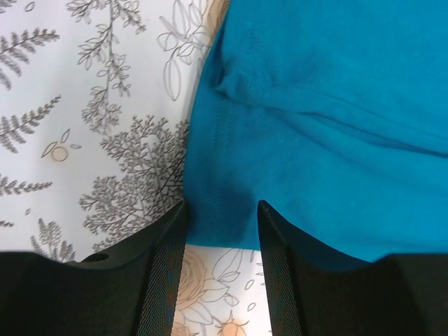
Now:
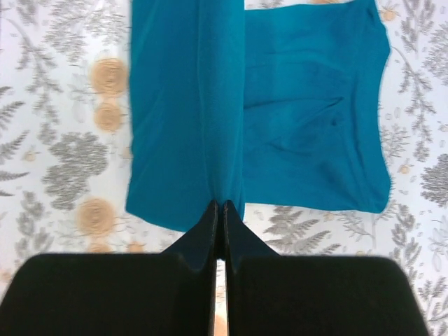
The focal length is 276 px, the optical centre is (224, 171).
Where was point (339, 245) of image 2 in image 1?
out of view
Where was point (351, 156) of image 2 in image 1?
out of view
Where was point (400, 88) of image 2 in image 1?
out of view
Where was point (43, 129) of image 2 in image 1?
[94, 100]
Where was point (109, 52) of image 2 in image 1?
out of view
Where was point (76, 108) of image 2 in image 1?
[168, 70]
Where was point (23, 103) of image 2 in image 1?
[57, 38]
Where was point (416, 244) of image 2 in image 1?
out of view
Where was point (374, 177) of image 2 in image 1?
out of view
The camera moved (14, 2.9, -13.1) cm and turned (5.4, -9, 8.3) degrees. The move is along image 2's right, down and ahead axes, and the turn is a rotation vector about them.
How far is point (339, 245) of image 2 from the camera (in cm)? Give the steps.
Match in image 1: out of view, so can't triangulate
Depth ≈ 30.3 cm
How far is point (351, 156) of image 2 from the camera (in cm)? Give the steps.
Match in image 1: out of view, so can't triangulate
Depth ≈ 29.5 cm
